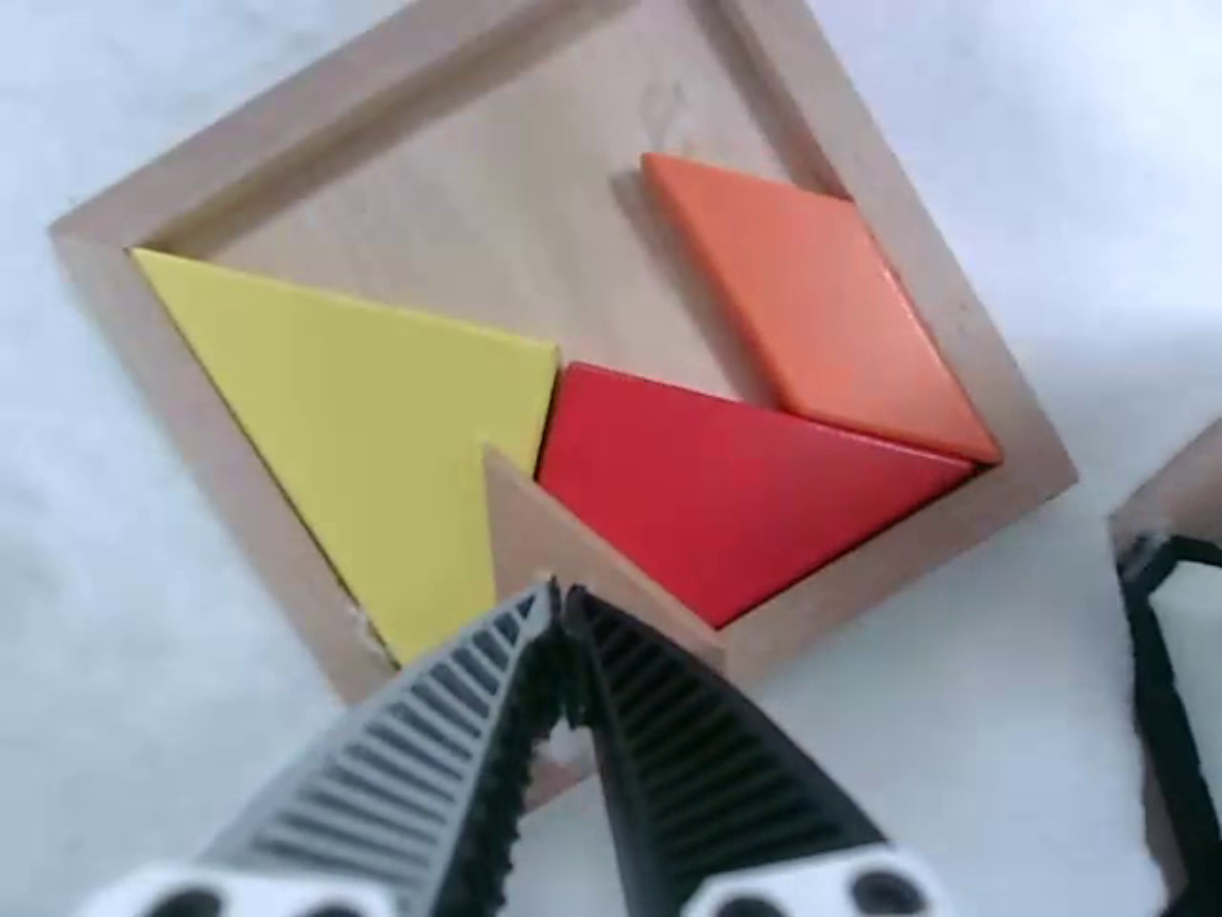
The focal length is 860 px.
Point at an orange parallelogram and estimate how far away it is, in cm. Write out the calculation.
Pixel: (812, 308)
Edges: (749, 353), (889, 267)
Apparent size = √((889 − 749)² + (353 − 267)²) = 164 px
Physical size ≈ 2.6 cm
Distance from the camera = focal length × physical size / apparent size = 860 × 2.6 / 164 = 13.6 cm
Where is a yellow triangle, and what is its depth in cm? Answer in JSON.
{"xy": [365, 409], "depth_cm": 13.6}
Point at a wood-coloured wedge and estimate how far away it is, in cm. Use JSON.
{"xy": [575, 554], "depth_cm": 13.5}
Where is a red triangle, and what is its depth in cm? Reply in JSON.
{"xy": [736, 488], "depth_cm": 13.7}
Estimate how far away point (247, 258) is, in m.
0.143
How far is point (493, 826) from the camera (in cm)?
9.0
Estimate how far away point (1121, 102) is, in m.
0.145
